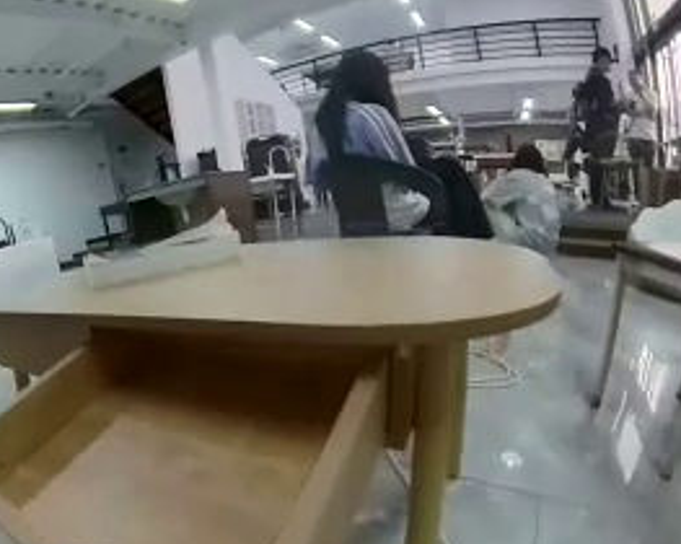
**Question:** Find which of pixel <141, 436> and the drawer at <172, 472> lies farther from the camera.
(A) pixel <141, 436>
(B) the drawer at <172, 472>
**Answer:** (A)

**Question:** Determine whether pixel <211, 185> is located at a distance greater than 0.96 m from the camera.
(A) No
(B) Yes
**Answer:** (B)

